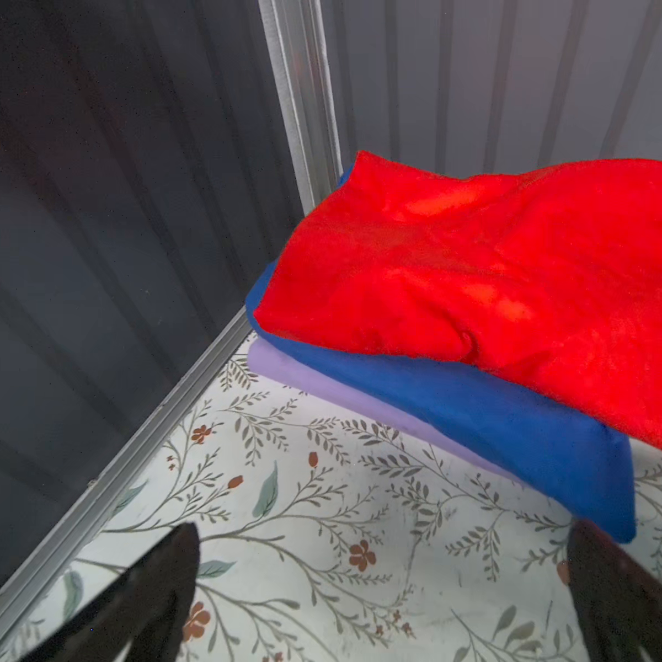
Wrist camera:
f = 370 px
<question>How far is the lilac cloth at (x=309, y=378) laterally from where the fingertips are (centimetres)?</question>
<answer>4.8 cm left</answer>
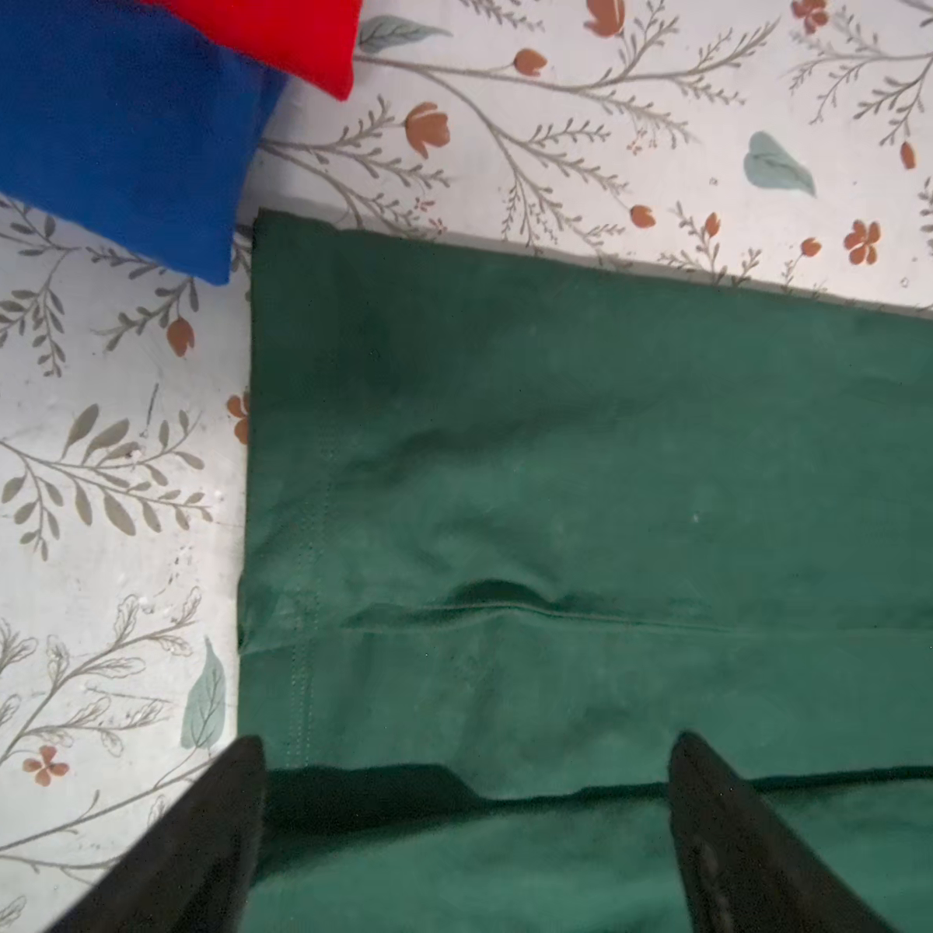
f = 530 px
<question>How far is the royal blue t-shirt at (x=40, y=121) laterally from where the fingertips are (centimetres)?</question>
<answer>9.5 cm left</answer>
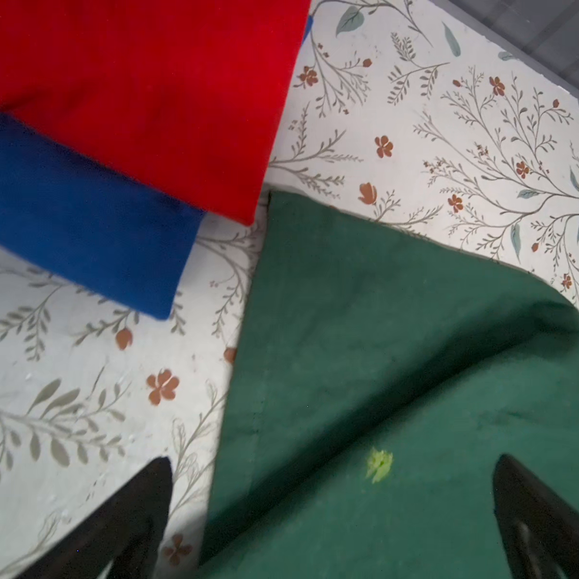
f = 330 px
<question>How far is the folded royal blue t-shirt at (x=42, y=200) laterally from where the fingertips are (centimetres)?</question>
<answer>11.4 cm left</answer>
